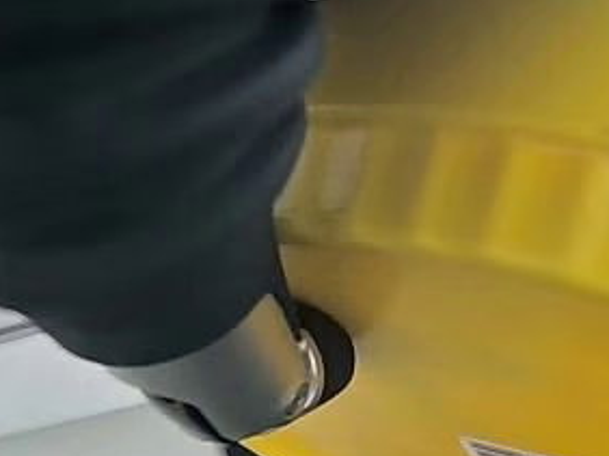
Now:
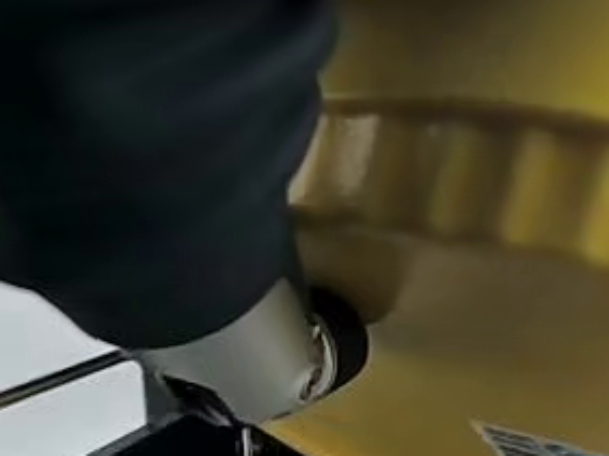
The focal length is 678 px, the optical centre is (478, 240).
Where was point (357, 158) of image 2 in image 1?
moved
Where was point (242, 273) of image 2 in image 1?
on the gripper
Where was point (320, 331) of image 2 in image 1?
on the gripper
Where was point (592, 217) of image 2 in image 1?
moved
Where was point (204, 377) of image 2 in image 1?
on the gripper
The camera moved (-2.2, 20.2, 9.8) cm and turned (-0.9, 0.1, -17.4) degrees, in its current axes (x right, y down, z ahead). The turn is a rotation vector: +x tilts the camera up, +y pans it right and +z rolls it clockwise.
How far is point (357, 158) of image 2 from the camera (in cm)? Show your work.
In image 1: it moved, so can't triangulate
Depth: about 9.0 cm
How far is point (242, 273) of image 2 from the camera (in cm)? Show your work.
In image 1: it moves with the camera, so can't triangulate
Depth: about 7.9 cm
